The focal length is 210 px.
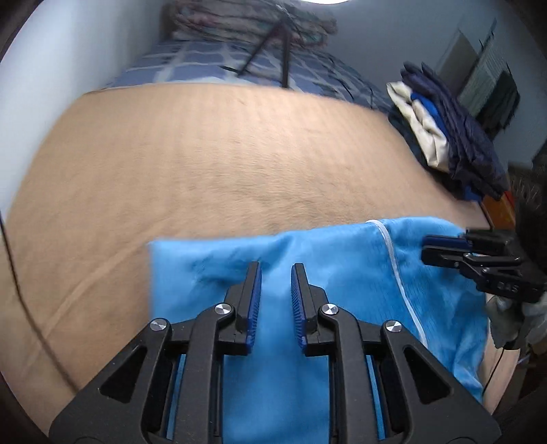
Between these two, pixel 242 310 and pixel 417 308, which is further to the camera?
pixel 417 308

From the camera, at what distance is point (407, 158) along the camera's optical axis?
36.9 centimetres

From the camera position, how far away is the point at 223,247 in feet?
0.448

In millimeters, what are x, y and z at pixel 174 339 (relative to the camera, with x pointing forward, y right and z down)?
(64, -37, 47)

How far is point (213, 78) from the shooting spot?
1.216 feet

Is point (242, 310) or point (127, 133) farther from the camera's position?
point (127, 133)

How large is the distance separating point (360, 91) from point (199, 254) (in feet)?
2.575

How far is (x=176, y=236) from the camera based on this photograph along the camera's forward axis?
157 mm

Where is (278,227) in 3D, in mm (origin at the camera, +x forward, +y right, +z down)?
(189, 4, 10)

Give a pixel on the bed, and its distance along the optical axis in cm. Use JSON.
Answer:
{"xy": [205, 154], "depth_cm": 21.7}

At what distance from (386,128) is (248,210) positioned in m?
0.431

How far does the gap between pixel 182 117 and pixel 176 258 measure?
0.212m

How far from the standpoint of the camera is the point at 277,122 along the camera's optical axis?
0.291 meters

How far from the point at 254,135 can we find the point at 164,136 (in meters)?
0.115

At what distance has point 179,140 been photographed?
219mm

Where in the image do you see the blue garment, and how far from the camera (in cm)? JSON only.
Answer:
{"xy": [350, 279], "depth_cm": 15.0}

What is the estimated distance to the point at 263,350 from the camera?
11.1cm

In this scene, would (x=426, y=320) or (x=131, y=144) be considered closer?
(x=426, y=320)

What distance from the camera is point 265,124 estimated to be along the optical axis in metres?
0.281
